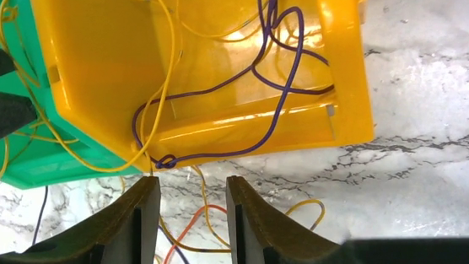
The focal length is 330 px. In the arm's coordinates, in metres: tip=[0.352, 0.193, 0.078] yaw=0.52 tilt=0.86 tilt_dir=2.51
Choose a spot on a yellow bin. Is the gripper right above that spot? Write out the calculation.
Yellow bin: pixel (105, 40)
Where the gripper would land: (238, 161)
Gap right in the picture ≈ -0.046 m
Gap up in the picture ≈ 0.066 m
Picture right, in the arm's axes = (cos(yaw), sin(yaw)) = (cos(0.52), sin(0.52)) = (0.868, 0.497)
Picture up, in the arm's axes = (-sin(yaw), cos(yaw)) = (-0.497, 0.868)
Move = gap right * picture right + gap up * picture up = -0.046 * (0.868, 0.497) + 0.066 * (-0.497, 0.868) = (-0.073, 0.034) m
Target = tip + move = (0.352, 0.193) + (-0.073, 0.034) = (0.279, 0.227) m
Distance to move = sqrt((-0.073)^2 + 0.034^2) = 0.081 m
Lined up (within 0.02 m)? 0.081 >= 0.02, so no
